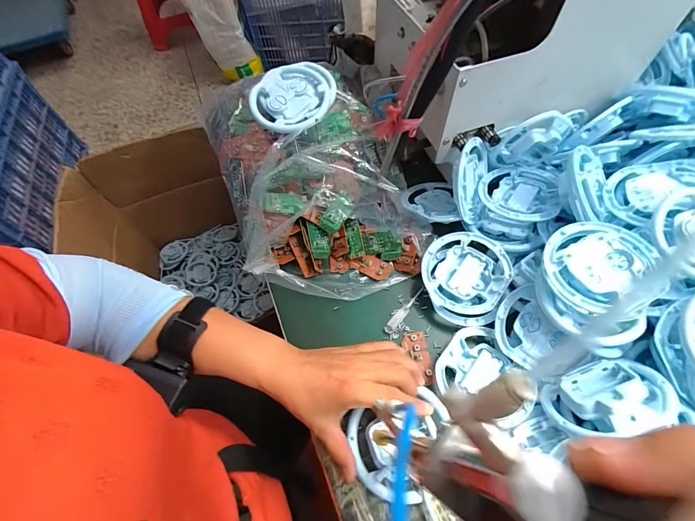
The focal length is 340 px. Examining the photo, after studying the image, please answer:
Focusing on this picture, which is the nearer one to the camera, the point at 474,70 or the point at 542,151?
the point at 474,70

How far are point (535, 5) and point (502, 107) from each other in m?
0.128

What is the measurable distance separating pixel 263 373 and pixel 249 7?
176.5 cm

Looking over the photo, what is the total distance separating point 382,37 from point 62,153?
5.203 feet

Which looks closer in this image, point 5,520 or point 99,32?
point 5,520

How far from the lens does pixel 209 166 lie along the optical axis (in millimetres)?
1116

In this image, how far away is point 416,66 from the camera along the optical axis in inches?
10.04

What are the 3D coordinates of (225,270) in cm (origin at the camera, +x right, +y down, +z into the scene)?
(-44.6, 3.6, 124.7)

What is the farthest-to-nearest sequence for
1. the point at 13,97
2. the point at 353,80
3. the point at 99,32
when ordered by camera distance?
the point at 99,32 → the point at 13,97 → the point at 353,80

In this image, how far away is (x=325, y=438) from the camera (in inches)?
12.33

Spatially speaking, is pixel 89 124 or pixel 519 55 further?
pixel 89 124

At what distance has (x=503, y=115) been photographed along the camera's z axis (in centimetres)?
42.3

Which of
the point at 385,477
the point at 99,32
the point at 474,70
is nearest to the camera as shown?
the point at 385,477

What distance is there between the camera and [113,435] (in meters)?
0.189

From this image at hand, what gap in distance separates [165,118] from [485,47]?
1755 mm

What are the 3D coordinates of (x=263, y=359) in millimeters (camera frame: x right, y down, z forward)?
(-79, 93, 317)

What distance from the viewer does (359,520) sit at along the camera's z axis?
1.015 ft

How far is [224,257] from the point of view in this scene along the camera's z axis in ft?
4.140

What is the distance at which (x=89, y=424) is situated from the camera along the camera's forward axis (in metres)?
0.184

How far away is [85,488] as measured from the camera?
16.7cm

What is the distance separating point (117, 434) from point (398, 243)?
35.3 centimetres

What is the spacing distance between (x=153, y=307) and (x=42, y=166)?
1.440m

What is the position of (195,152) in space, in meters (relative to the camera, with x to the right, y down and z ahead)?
(-0.479, -0.341, 1.069)
